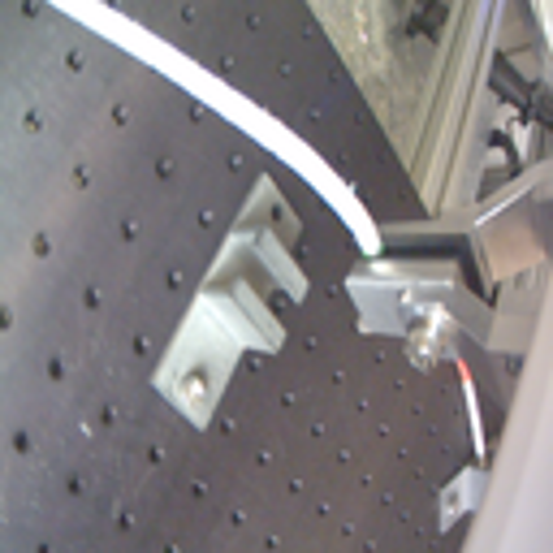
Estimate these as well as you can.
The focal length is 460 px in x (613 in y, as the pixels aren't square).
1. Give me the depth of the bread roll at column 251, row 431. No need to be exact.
I'd need a view that shows the bread roll, and this one doesn't.
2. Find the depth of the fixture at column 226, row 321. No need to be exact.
196 mm
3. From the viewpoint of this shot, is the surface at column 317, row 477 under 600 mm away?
yep
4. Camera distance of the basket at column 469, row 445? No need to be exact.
I'd need a view that shows the basket, and this one doesn't.
